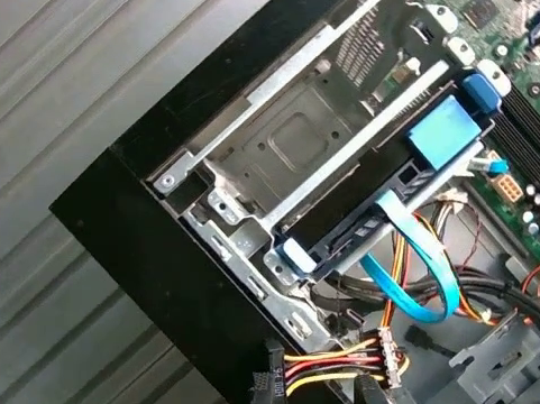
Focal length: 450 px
[INFO] camera-nearest of the surface at <374, 109> and the surface at <104, 162>: the surface at <104, 162>
[INFO] the surface at <62, 93> distance to camera: 35.8 centimeters
[INFO] the surface at <147, 221> depth: 17.6 centimeters
[INFO] viewer distance to the surface at <97, 177>: 17.7 centimeters
